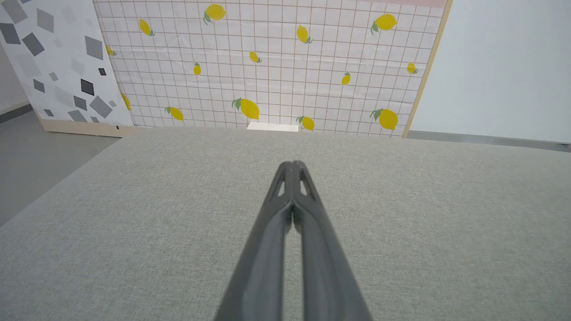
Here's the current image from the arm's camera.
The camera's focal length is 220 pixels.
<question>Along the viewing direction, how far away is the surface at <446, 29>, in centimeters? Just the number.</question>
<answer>86.2</answer>
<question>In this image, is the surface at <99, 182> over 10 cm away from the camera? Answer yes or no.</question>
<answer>Yes</answer>
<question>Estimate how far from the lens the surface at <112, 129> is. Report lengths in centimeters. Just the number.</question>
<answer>104.3</answer>
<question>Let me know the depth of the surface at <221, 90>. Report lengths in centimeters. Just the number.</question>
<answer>89.2</answer>
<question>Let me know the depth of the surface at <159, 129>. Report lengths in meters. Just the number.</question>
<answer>0.450</answer>
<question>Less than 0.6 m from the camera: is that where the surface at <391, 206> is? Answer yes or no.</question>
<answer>Yes</answer>
